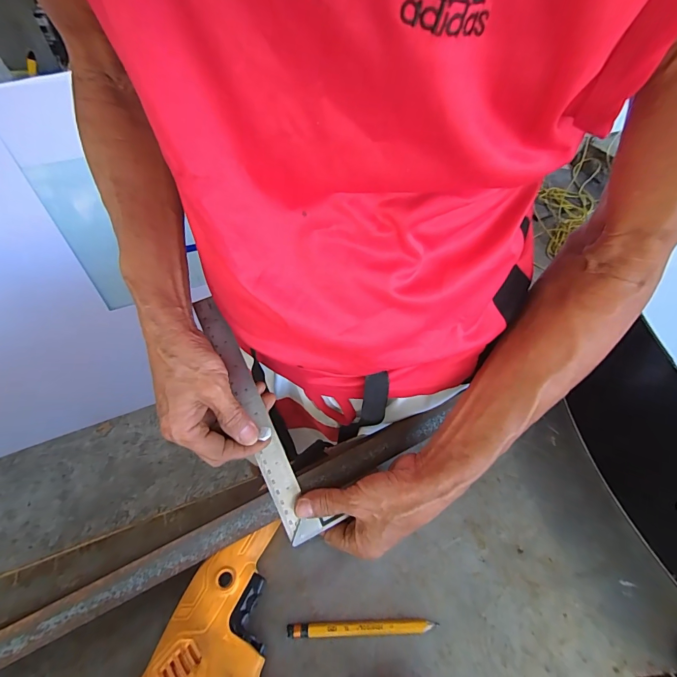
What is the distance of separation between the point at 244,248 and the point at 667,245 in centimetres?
27.5

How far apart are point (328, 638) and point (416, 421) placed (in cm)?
20.6

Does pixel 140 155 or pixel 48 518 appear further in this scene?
pixel 48 518

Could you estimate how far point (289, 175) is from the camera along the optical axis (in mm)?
209

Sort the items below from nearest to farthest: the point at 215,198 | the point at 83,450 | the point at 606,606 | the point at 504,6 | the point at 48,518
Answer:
1. the point at 504,6
2. the point at 215,198
3. the point at 606,606
4. the point at 48,518
5. the point at 83,450

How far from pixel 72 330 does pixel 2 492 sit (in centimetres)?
52.5

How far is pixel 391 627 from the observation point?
320 millimetres

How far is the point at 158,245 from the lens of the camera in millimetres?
323

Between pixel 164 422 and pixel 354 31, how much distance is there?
0.924ft

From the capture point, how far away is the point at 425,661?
0.31m

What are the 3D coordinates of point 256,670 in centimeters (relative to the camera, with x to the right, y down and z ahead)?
(-6.3, 25.4, 28.2)

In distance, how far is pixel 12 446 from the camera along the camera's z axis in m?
1.18

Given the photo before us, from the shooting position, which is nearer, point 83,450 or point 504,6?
point 504,6

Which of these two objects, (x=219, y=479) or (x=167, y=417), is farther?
(x=219, y=479)

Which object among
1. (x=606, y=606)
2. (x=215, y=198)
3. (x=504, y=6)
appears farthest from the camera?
(x=606, y=606)

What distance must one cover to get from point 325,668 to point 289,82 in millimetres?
419

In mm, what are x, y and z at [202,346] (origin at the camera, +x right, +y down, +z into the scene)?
(-115, 7, 312)

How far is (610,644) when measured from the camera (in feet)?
1.04

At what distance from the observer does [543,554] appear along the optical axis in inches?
14.17

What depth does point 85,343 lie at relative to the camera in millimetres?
1266

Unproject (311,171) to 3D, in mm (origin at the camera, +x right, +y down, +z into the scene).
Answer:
(-15, -91, 201)

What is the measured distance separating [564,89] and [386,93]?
0.07m

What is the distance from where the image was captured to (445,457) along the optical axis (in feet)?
1.01
